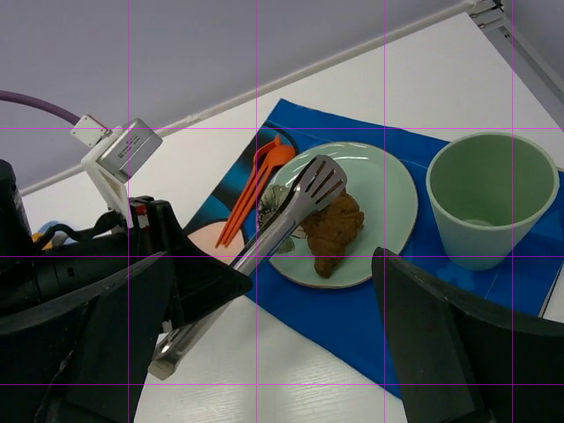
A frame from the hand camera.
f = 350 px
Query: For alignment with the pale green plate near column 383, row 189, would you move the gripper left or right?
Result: Right.
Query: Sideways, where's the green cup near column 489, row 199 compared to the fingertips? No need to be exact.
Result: Looks like 203 mm right.
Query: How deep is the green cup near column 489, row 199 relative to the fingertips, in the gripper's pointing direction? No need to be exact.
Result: Looks like 141 mm.
